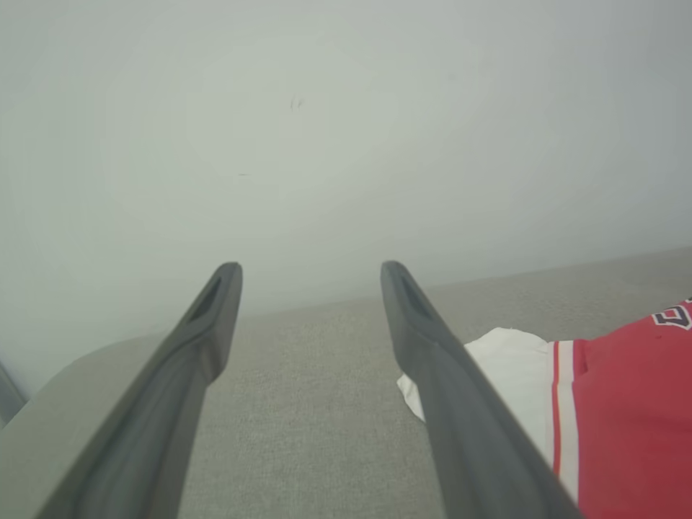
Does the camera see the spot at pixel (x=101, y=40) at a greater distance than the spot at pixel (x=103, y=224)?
no
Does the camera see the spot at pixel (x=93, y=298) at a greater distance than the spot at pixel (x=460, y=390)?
yes
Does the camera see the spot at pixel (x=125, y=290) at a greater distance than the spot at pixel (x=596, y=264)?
yes
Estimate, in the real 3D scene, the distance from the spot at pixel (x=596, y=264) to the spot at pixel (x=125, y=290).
around 76.3 cm
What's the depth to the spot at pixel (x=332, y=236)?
around 62.2 cm
